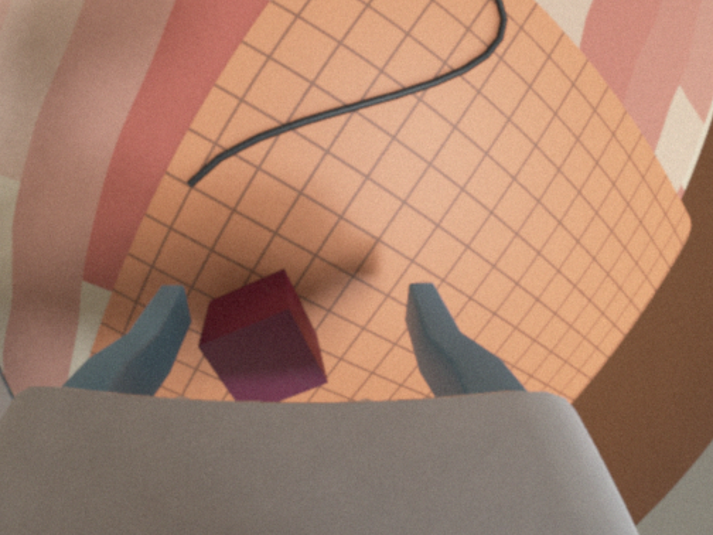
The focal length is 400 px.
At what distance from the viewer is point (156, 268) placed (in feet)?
0.467

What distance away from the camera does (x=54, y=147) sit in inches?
4.57

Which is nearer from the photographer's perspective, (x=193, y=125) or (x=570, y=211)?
(x=193, y=125)

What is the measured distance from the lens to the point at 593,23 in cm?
13.9

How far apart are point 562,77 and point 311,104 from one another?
109 millimetres

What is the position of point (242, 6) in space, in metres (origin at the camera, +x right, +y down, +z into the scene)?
(-0.038, -0.090, 0.114)

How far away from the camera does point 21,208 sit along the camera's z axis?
12.0 centimetres

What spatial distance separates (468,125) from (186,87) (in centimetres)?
10.6

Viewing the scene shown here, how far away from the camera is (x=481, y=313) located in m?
0.182

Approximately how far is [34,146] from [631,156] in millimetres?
269

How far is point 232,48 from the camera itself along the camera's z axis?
0.393 feet

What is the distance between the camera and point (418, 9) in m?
0.126

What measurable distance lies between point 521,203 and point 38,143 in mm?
199

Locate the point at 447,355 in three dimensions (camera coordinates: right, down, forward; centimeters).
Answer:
(2.3, 2.3, 10.0)

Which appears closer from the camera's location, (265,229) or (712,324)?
(265,229)

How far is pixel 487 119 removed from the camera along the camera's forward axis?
147mm

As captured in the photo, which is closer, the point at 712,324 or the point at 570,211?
the point at 570,211
